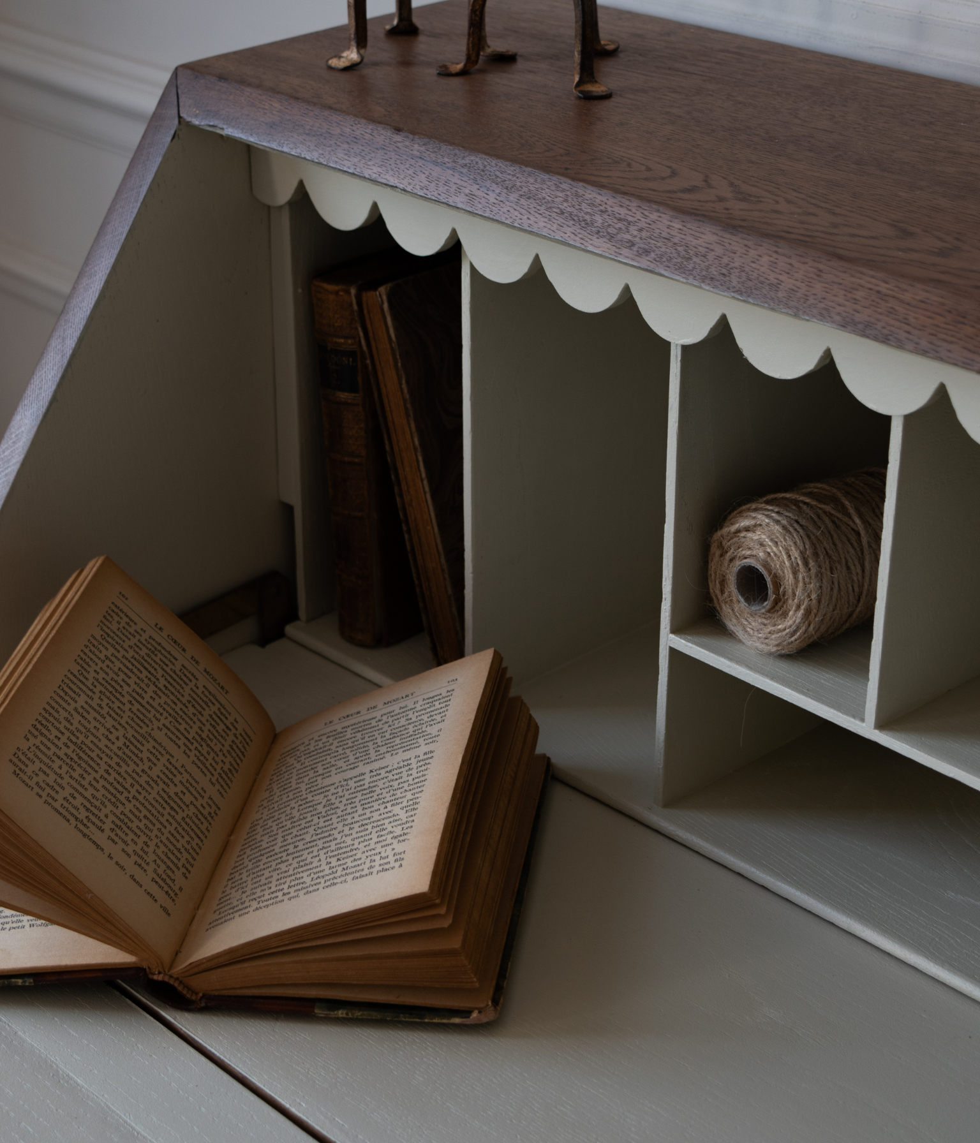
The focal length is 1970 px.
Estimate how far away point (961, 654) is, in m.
0.783
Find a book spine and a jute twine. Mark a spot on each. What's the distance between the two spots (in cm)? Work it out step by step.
Book spine: pixel (412, 490), depth ≈ 91.6 cm
Jute twine: pixel (799, 562), depth ≈ 77.1 cm
Difference in the image plane ≈ 16.1 cm
Depth difference = 91.6 - 77.1 = 14.5 cm
Straight-line distance = √(difference in the image plane² + depth difference²) = √(16.1² + 14.5²) = 21.7 cm
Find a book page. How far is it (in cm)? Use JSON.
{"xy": [344, 812], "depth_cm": 77.4}
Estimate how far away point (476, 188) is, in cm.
75.3
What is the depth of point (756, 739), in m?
0.879
